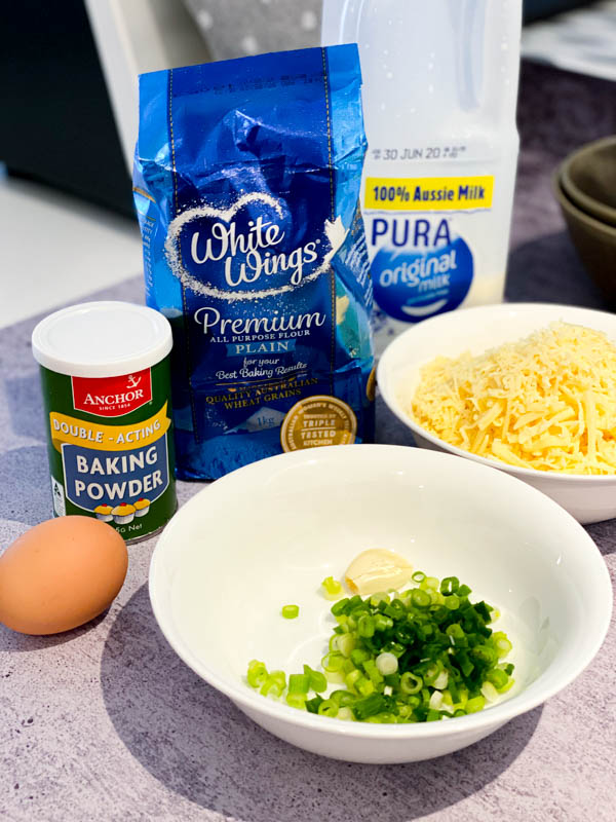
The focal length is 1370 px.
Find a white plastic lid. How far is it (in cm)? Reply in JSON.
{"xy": [102, 339], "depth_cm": 55.8}
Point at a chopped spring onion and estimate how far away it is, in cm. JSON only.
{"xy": [400, 658], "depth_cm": 49.2}
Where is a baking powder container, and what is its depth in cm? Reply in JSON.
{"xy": [108, 414], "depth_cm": 54.7}
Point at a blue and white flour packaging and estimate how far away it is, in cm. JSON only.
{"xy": [260, 252], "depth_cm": 58.1}
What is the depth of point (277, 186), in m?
0.573
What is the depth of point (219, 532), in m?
0.529
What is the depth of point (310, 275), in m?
0.589
